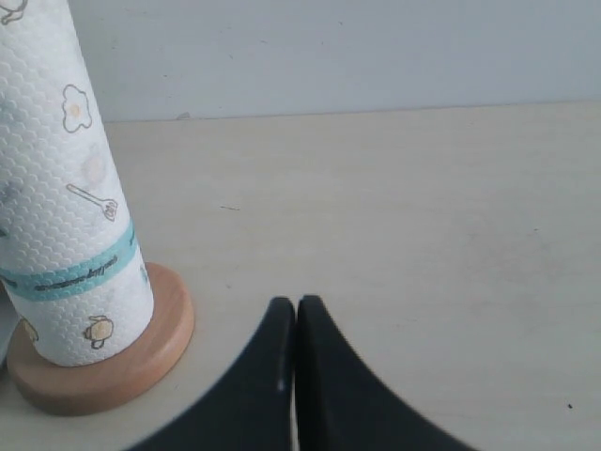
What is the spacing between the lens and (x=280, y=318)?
0.336 feet

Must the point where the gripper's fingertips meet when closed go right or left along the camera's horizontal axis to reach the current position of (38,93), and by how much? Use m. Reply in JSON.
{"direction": "left", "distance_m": 0.117}

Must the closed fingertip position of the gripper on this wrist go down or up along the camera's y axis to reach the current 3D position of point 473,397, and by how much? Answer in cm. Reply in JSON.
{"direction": "down", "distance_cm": 8.6}

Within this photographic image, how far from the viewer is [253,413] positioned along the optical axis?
68 mm

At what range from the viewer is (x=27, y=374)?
0.307 metres

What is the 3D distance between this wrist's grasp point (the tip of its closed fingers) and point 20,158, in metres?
0.170

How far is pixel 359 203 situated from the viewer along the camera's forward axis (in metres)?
0.473

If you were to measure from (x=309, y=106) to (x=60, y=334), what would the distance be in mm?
469

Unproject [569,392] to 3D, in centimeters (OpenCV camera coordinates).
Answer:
(16.5, 11.4, 28.6)

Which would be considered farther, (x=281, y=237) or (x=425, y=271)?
(x=281, y=237)

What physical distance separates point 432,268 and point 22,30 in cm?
32.1

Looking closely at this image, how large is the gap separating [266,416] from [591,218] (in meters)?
0.449

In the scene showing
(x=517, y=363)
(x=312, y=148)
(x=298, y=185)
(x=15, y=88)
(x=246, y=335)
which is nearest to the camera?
(x=15, y=88)

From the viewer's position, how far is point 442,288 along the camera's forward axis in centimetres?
36.5

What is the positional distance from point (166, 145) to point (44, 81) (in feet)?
1.367

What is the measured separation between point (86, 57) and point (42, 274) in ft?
1.590

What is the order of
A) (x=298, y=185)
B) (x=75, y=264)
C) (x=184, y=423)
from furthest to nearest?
(x=298, y=185) → (x=75, y=264) → (x=184, y=423)

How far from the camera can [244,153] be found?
1.923 ft

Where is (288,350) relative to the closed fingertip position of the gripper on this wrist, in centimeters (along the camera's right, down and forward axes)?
(-0.1, -0.4, -3.0)

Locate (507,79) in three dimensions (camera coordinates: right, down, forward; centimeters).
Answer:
(27.9, -16.9, 62.6)

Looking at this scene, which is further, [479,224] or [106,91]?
[106,91]

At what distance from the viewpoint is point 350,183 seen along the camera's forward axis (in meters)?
0.506

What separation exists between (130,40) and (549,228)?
552 mm

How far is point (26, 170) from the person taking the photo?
221 millimetres

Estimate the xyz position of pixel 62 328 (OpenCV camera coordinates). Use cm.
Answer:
(-14.0, 7.3, 27.7)

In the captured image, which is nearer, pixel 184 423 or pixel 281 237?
pixel 184 423

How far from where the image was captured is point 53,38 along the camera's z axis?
0.685 ft
